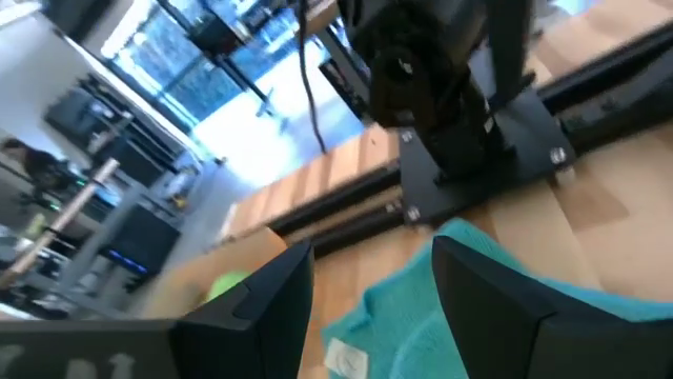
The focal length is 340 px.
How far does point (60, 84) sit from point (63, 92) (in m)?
0.097

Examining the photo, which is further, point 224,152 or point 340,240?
point 224,152

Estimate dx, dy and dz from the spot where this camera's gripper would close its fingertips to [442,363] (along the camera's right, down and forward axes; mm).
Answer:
(52, 84, 94)

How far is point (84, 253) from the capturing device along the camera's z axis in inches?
110.86

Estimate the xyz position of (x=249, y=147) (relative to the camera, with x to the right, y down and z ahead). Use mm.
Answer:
(-996, -502, 3773)

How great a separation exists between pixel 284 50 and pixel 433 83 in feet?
14.521

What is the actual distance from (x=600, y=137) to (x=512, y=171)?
0.199 ft

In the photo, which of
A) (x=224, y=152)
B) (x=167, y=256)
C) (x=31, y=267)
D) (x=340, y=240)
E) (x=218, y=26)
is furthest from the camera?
(x=224, y=152)

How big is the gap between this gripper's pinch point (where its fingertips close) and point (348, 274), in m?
0.206

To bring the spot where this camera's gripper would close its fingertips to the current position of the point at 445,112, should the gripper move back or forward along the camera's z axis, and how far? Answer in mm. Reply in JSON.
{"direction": "forward", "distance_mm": 115}

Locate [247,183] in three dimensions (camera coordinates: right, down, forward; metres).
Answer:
(-0.842, -0.088, 3.121)

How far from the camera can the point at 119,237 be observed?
2.889 metres

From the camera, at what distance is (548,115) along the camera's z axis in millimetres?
251

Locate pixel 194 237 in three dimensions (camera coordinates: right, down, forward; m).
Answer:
(-1.317, 0.399, 3.069)

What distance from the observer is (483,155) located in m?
0.248

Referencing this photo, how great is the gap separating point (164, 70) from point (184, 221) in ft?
6.815

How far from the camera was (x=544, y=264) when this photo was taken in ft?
0.672

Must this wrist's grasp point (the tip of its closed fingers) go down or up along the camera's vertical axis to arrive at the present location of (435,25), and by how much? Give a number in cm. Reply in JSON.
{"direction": "up", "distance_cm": 10.8}

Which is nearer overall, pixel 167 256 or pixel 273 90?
pixel 167 256

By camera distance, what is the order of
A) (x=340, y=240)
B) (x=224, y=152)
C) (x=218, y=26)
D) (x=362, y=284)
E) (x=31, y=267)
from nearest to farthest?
(x=362, y=284) → (x=340, y=240) → (x=31, y=267) → (x=218, y=26) → (x=224, y=152)

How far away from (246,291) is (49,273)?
3605mm

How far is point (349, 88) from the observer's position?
8.003 ft

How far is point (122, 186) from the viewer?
3.444 m

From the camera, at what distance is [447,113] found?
0.226 m

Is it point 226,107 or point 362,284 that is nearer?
point 362,284

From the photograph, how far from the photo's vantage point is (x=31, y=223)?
290.9 centimetres

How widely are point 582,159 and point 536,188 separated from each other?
3.5 centimetres
